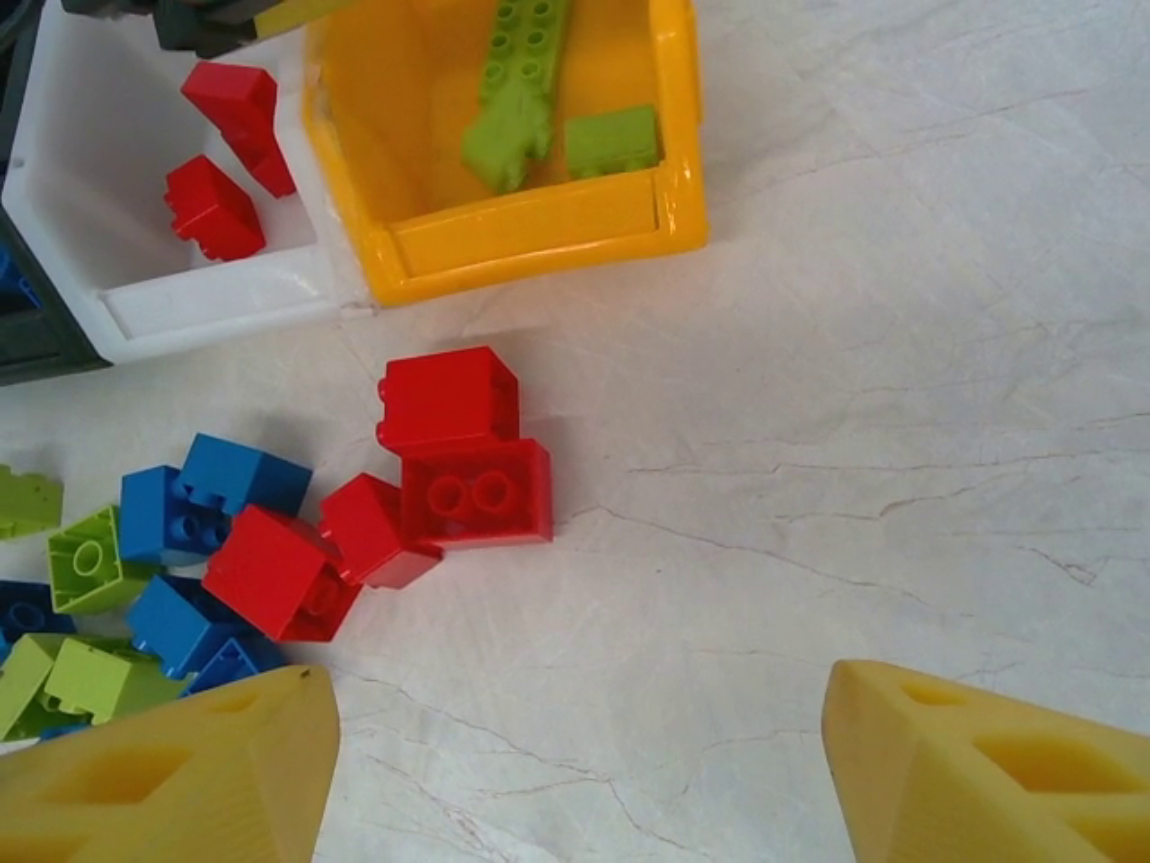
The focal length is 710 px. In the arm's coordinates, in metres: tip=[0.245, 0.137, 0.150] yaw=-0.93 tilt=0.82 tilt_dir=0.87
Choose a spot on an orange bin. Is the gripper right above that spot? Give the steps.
Orange bin: pixel (392, 94)
Where the gripper would land: (681, 688)
Offset right in the picture ≈ -0.094 m
Offset up in the picture ≈ 0.217 m
Picture right, in the arm's axes = (cos(yaw), sin(yaw)) = (cos(-0.93), sin(-0.93)) = (0.598, -0.802)
Picture up, in the arm's axes = (-sin(yaw), cos(yaw)) = (0.802, 0.598)
Move = offset right × picture right + offset up × picture up = -0.094 × (0.598, -0.802) + 0.217 × (0.802, 0.598) = (0.118, 0.205) m
New position = tip + move = (0.245, 0.137) + (0.118, 0.205) = (0.363, 0.342) m
Distance to move = √(0.118² + 0.205²) = 0.237 m
Lined up (within 0.02 m)? 0.237 ≥ 0.02, so no
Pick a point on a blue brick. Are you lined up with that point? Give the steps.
Blue brick: pixel (169, 531)
Where the gripper would land: (681, 688)
Offset right in the picture ≈ -0.175 m
Offset up in the picture ≈ 0.053 m
Picture right, in the arm's axes = (cos(yaw), sin(yaw)) = (cos(-0.93), sin(-0.93)) = (0.598, -0.802)
Picture up, in the arm's axes = (-sin(yaw), cos(yaw)) = (0.802, 0.598)
Move = offset right × picture right + offset up × picture up = -0.175 × (0.598, -0.802) + 0.053 × (0.802, 0.598) = (-0.062, 0.172) m
New position = tip + move = (0.245, 0.137) + (-0.062, 0.172) = (0.183, 0.309) m
Distance to move = √((-0.062)² + 0.172²) = 0.183 m
Lined up (within 0.02 m)? 0.183 ≥ 0.02, so no
